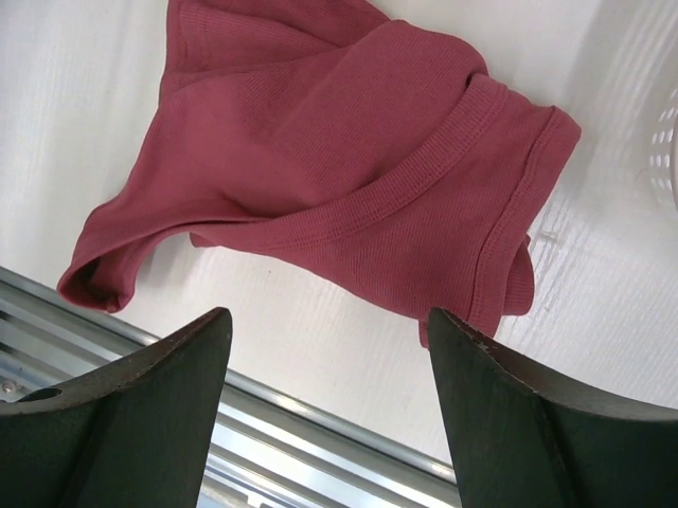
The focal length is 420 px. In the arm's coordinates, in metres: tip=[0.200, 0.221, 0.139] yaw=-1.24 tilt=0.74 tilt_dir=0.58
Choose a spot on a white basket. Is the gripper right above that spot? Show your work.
White basket: at (662, 148)
Spot straight below the gripper: (361, 273)
Error right in the picture ≈ 0.158 m
Error up in the picture ≈ 0.068 m
Picture right, in the arm's axes = (cos(yaw), sin(yaw)) = (cos(-1.24), sin(-1.24)) = (0.325, -0.946)
Picture up, in the arm's axes = (-sin(yaw), cos(yaw)) = (0.946, 0.325)
Move = error right × picture right + error up × picture up = 0.158 × (0.325, -0.946) + 0.068 × (0.946, 0.325) = (0.116, -0.127) m
Goal = tip + move = (0.200, 0.221) + (0.116, -0.127) = (0.316, 0.094) m
Distance to move = √(0.116² + (-0.127)²) = 0.172 m
Lined up (within 0.02 m)? 0.172 ≥ 0.02, so no
